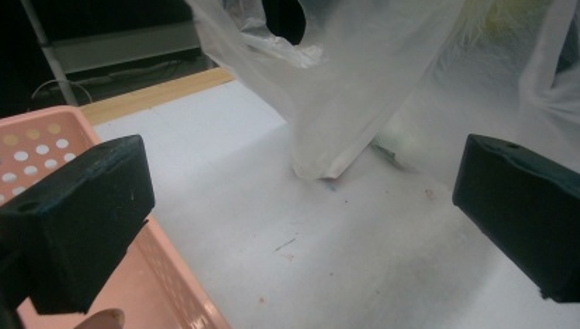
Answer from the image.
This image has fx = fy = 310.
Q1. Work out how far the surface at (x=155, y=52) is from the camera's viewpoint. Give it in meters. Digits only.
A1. 1.665

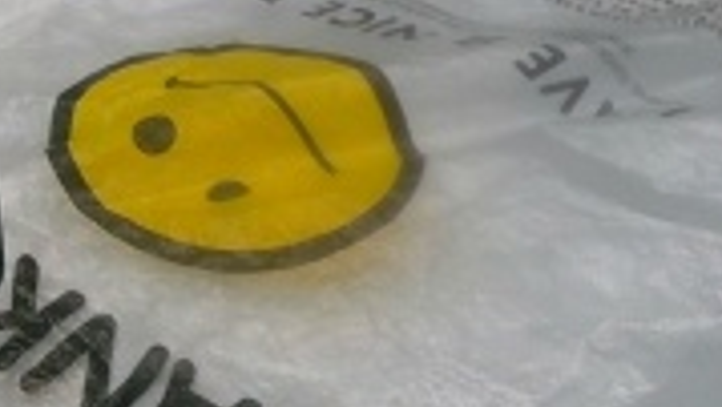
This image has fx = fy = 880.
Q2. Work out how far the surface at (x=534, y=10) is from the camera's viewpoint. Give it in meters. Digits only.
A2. 0.306

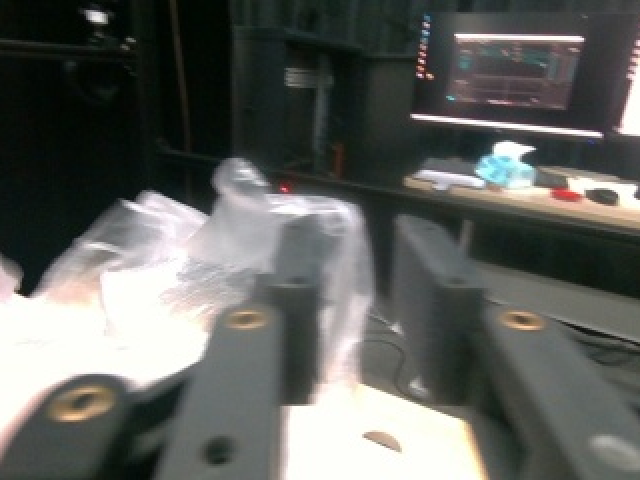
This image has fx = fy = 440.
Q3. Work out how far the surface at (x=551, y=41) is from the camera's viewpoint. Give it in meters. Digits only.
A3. 1.319

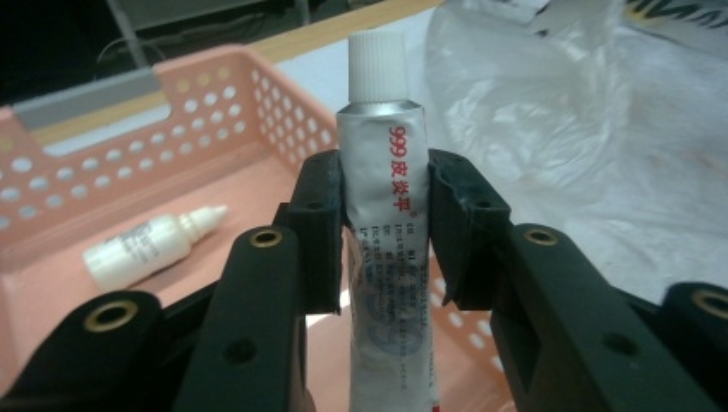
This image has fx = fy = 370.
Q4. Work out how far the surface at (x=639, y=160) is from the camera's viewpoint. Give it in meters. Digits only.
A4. 0.321

